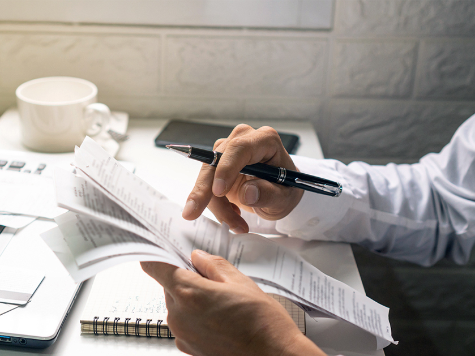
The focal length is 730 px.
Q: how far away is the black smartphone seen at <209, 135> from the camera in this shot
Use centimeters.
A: Roughly 77.0 centimeters.
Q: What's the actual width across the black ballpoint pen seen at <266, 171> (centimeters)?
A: Something like 1.1 centimeters.
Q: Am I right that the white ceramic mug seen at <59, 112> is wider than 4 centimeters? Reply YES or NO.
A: YES
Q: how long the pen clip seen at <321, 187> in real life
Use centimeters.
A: I'd put the pen clip seen at <321, 187> at 4.0 centimeters.
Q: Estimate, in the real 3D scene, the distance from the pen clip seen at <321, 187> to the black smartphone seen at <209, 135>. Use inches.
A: Approximately 8.0 inches.
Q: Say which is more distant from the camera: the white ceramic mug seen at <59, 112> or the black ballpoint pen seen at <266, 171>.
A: The farther one is the white ceramic mug.
